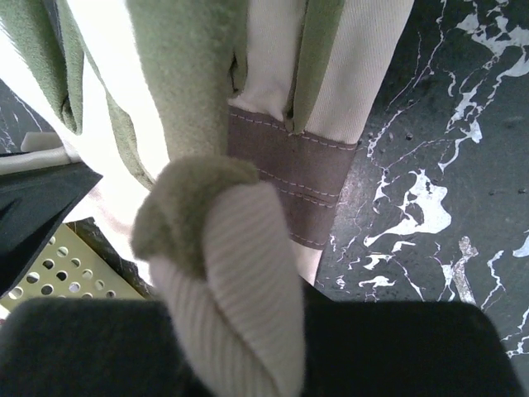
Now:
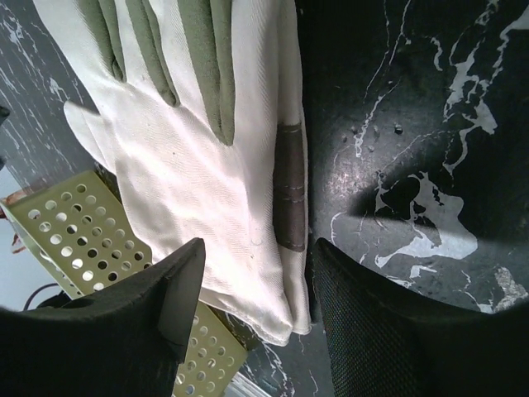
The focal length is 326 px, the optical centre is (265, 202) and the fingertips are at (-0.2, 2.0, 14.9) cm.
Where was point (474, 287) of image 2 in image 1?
[442, 253]
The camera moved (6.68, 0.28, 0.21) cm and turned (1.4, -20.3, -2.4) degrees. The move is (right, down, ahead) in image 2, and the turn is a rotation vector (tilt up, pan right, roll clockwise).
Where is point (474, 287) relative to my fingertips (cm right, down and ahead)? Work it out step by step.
Same point in image 1: (442, 253)
Lens distortion: small
With the camera's turn undone = (442, 253) rotated by (-1.4, 20.3, 2.4) degrees = (635, 293)
Parallax in x = 635 − 474 = 161 px
Pixels from centre = 635 − 265 = 370 px
Depth = (focal length × move right − pixels from centre × move ahead) / parallax = (326 × 6.68 − 370 × 0.21) / 161 = (2177.68 − 77.7) / 161 = 2099.98 / 161 = 13.0 cm
Right of the camera ≈ 8.5 cm
Down from the camera ≈ 3.5 cm
Offset = (right, down, depth) − fingertips = (8.5, 3.5, 13.0) − (-0.2, 2.0, 14.9) = (8.7, 1.5, -1.9) cm
Would the fingertips close on that exact spot? no
